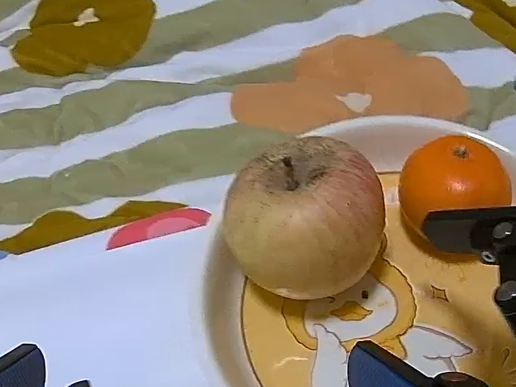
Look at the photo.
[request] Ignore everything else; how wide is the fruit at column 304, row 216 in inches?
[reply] 2.7 inches
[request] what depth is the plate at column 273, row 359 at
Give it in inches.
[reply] 8.9 inches
